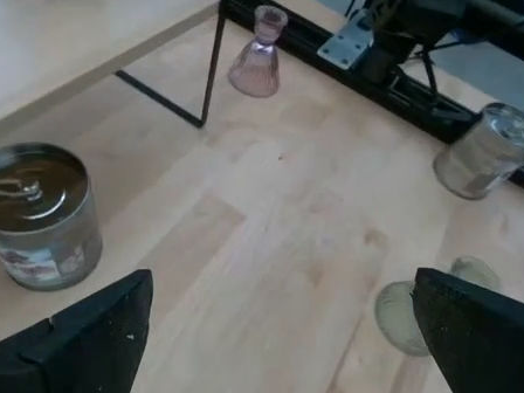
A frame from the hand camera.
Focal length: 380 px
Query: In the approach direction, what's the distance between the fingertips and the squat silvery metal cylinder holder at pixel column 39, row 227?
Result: ~12.1 centimetres
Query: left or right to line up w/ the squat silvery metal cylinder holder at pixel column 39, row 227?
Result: left
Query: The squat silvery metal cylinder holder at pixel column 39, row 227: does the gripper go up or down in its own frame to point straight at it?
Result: down
